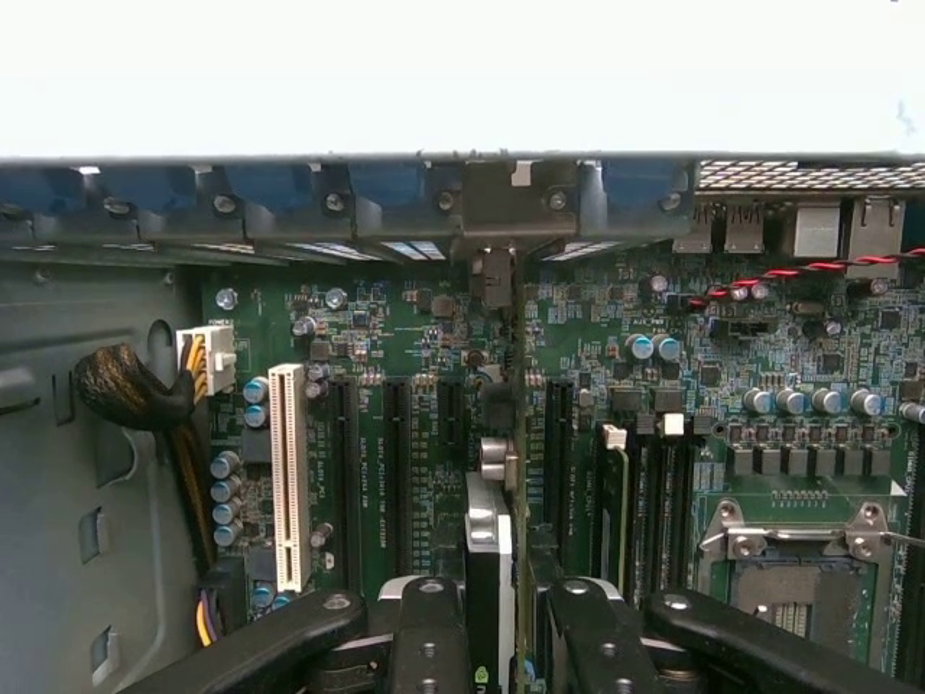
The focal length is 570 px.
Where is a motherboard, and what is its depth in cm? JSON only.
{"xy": [720, 448], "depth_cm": 21.8}
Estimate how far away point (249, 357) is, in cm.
21.8
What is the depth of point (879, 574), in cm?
22.2
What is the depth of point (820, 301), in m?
0.211
